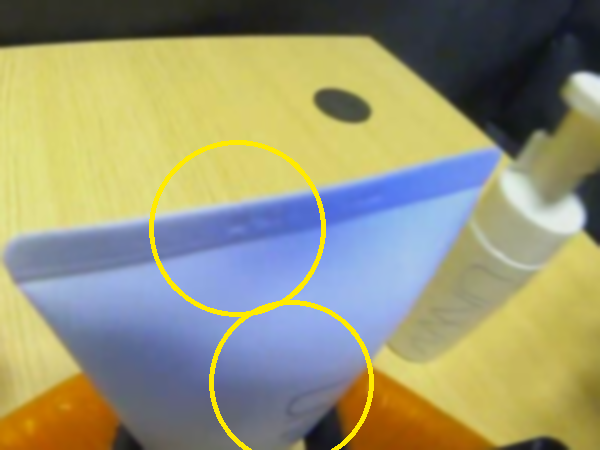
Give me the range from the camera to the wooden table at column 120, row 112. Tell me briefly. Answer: 12.5 inches, roughly.
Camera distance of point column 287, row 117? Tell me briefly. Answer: Roughly 14.6 inches from the viewpoint.
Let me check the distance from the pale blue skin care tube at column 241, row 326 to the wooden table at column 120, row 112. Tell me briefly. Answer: Just about 11.8 inches.
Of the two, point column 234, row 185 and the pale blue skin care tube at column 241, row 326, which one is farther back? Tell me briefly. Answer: Looks like point column 234, row 185.
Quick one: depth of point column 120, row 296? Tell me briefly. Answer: Somewhere near 2.2 inches.
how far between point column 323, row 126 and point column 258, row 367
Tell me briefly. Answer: Roughly 12.9 inches in a straight line.
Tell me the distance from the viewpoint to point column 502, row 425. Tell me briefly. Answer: Around 9.7 inches.
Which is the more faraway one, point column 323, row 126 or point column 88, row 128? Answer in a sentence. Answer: Point column 323, row 126, it's more distant.
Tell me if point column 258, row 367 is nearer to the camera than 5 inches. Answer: Yes.
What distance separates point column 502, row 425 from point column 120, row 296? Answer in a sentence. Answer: My estimate is 10.6 inches.
